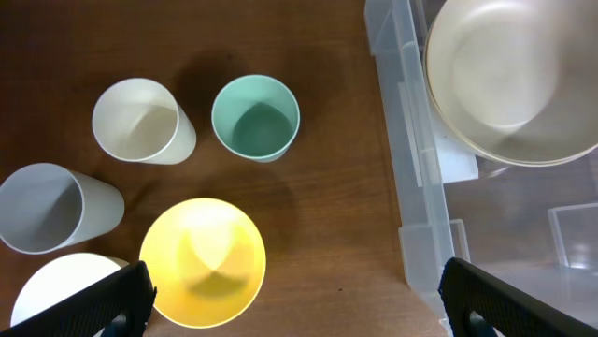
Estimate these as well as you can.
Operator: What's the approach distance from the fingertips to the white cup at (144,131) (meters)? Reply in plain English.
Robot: In the gripper's forward direction, the gap from the tips to the white cup at (144,131) measures 0.245 m.
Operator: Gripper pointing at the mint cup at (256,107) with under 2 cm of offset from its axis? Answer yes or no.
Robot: No
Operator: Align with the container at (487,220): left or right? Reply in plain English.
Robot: Measured against the claw, the container at (487,220) lies right.
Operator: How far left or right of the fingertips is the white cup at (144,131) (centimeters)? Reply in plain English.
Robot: The left-right offset of the white cup at (144,131) with respect to the end effector is 17.1 cm left.
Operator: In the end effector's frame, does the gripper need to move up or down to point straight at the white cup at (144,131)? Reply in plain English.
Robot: In the gripper frame, pointing straight at the white cup at (144,131) requires the gripper to move down.
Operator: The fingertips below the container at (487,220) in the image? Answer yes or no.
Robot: Yes.
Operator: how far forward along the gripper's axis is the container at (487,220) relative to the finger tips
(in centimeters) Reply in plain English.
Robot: The along-axis distance from the fingertips to the container at (487,220) works out to 20.9 cm.
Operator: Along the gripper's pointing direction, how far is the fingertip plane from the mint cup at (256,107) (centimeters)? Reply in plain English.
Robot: In the pointing direction, the distance still to close between the jaws and the mint cup at (256,107) is 26.0 cm.
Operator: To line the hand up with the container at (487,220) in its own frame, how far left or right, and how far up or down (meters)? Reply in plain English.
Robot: To line the gripper up with the container at (487,220) in its own frame, it should move 0.211 m right and 0.128 m down.
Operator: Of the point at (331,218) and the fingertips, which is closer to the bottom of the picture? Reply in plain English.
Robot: The fingertips are closer to the bottom edge than the point at (331,218).
